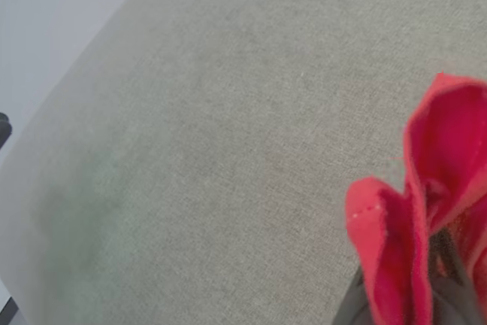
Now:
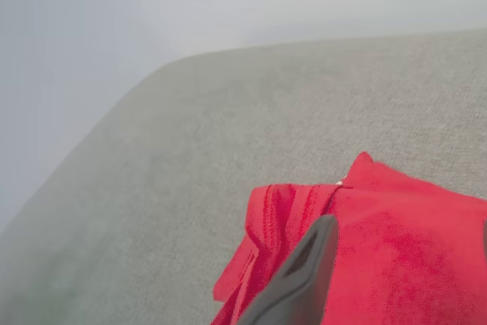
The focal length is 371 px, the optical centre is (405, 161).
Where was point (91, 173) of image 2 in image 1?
[127, 60]
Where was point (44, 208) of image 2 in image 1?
[79, 94]
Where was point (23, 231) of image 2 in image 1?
[59, 117]
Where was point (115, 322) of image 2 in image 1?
[169, 248]
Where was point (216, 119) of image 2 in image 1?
[273, 15]
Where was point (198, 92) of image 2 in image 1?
out of view
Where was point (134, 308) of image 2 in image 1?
[190, 237]
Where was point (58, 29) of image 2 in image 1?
out of view
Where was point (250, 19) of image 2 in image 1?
out of view
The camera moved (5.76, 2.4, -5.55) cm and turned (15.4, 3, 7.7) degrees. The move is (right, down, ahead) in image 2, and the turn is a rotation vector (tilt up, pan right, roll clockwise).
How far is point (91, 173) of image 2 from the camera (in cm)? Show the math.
In image 1: (127, 60)
Lens distortion: too large to triangulate
Estimated depth ≈ 43.4 cm
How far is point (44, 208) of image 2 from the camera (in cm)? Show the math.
In image 1: (79, 94)
Lens distortion: too large to triangulate
Estimated depth ≈ 42.5 cm
